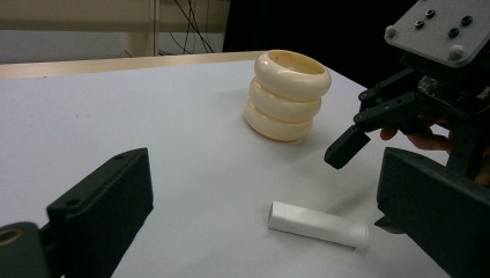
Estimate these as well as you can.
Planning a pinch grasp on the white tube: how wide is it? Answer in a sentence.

In reality, the white tube is 2.3 centimeters wide.

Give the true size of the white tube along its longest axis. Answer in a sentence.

The object referred to as the white tube is roughly 9.2 centimeters long.

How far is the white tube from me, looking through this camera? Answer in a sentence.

Seen from the camera, the white tube lies at a depth of 22.8 centimeters.

